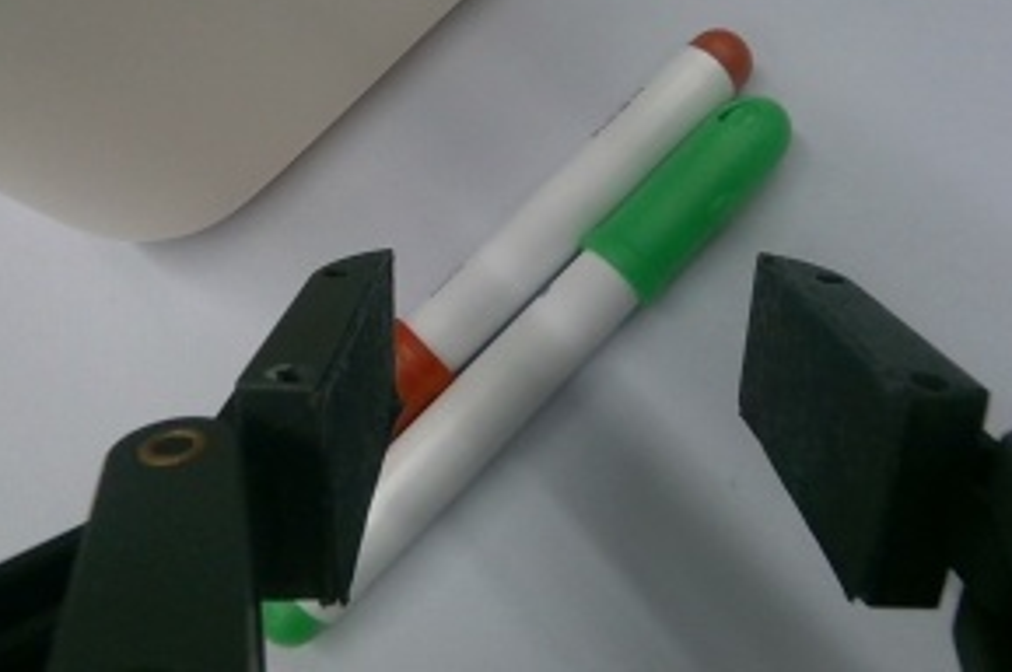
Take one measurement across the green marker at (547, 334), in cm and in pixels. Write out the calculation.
Physical size ≈ 1.4 cm
Opposite edges: (525, 312), (580, 366)
Apparent size = √((580 - 525)² + (366 - 312)²) = 77 px
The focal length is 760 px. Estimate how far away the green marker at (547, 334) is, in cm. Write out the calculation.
Depth = focal length · physical size / apparent size = 760 · 1.4 / 77 = 13.8 cm
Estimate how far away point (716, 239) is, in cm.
14.9
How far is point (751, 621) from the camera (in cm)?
12.6
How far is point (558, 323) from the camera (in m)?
0.136
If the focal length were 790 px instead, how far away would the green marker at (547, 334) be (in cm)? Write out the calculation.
Depth = focal length · physical size / apparent size = 790 · 1.4 / 77 = 14.4 cm
